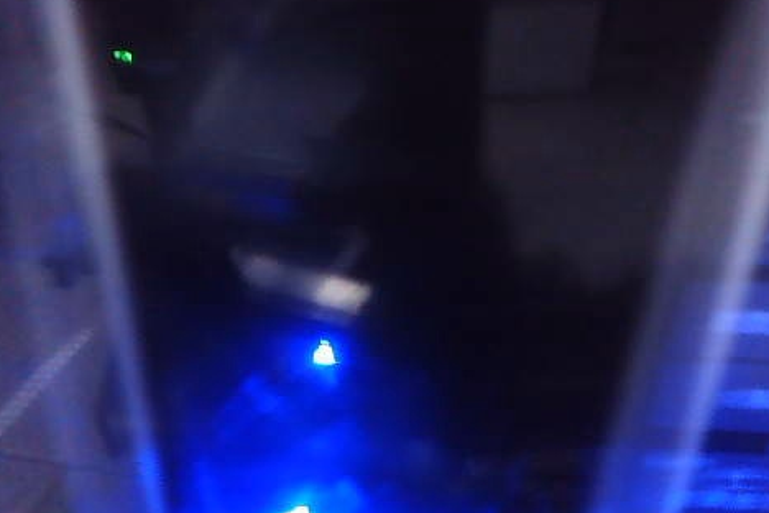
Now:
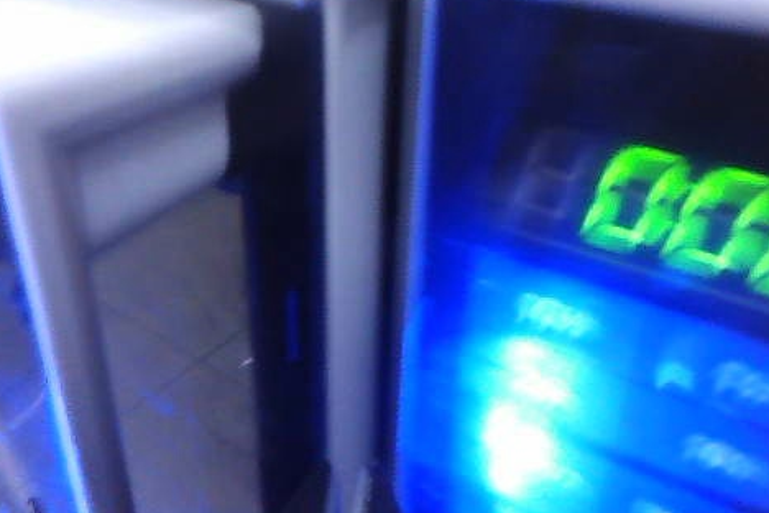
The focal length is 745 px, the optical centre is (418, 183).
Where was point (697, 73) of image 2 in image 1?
out of view
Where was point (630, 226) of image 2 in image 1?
out of view
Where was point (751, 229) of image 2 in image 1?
out of view
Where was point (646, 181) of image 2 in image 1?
out of view
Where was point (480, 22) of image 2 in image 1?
out of view
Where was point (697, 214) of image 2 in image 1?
out of view
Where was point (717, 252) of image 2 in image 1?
out of view
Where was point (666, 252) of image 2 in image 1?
out of view
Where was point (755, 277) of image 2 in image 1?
out of view
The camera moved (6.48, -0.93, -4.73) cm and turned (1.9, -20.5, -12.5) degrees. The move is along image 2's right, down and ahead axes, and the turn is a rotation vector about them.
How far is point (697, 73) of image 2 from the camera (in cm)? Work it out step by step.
Match in image 1: out of view, so can't triangulate
Depth by eye ≈ 9.0 cm
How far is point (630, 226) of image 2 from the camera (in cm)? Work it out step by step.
Match in image 1: out of view, so can't triangulate
Depth by eye ≈ 10.1 cm
